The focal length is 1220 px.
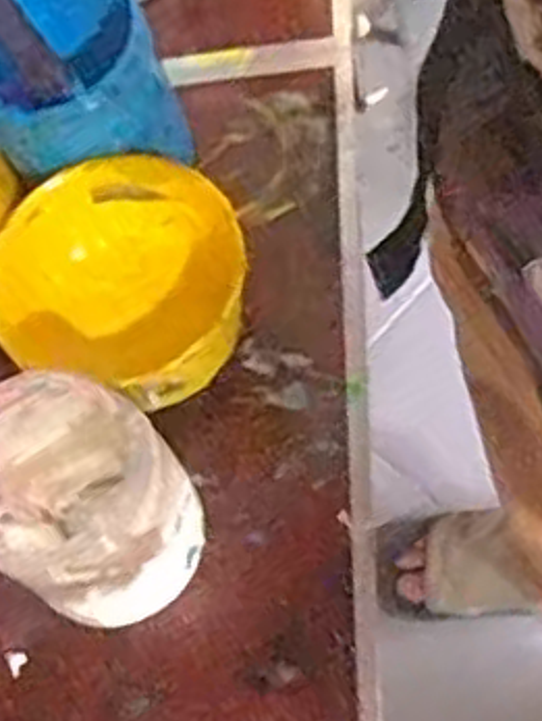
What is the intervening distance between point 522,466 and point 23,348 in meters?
0.53

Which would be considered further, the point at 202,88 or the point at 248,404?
the point at 202,88

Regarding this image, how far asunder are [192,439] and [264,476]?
1.53 inches

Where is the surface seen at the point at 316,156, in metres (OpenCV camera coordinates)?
(0.023, -0.102, 0.619)

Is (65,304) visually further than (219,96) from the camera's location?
No

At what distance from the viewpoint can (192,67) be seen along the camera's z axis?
0.65m

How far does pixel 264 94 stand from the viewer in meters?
0.64

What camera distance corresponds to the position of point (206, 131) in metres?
0.63

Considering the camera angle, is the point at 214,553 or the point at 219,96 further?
the point at 219,96

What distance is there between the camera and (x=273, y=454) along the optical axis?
55.7 cm

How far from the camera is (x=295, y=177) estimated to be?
2.017 feet

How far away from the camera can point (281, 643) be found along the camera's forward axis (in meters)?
0.52

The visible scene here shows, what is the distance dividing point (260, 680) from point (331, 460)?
104mm

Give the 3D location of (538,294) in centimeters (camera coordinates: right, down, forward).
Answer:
(7.9, -1.9, 35.9)

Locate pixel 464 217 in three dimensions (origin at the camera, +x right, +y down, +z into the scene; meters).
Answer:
(0.064, -0.047, 0.404)

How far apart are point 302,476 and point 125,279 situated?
126 millimetres

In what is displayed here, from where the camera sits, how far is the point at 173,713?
1.679ft

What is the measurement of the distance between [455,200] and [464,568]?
780 mm

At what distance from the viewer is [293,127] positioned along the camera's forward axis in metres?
0.63

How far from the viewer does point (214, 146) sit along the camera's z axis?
626 millimetres

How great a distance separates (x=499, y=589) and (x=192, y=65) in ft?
2.08
